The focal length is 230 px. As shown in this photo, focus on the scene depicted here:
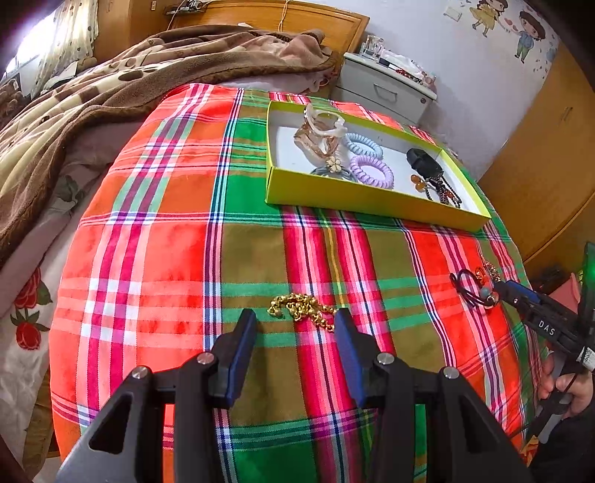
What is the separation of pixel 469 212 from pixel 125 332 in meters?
0.32

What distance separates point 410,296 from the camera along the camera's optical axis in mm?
160

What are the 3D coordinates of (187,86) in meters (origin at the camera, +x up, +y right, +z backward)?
(0.279, -0.175, -0.269)

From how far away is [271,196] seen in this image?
17.0cm

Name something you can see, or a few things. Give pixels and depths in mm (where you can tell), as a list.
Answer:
- plaid cloth (186, 261): 133 mm
- gold chain (301, 310)

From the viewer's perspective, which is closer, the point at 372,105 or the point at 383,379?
the point at 383,379

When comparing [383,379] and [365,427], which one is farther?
[365,427]

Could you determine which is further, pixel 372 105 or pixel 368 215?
pixel 372 105

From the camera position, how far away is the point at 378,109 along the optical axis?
765 millimetres

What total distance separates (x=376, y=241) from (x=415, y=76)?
104.1cm

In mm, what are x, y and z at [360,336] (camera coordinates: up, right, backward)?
(-36, 30, -95)

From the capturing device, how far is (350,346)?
9.0 centimetres

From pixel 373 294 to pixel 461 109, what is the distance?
57.28 inches

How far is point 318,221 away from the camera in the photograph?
176 mm

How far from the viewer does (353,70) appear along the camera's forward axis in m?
0.67

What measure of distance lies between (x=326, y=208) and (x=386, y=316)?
99 mm

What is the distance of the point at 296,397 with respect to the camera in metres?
0.11

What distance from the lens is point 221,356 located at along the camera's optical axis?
79 mm
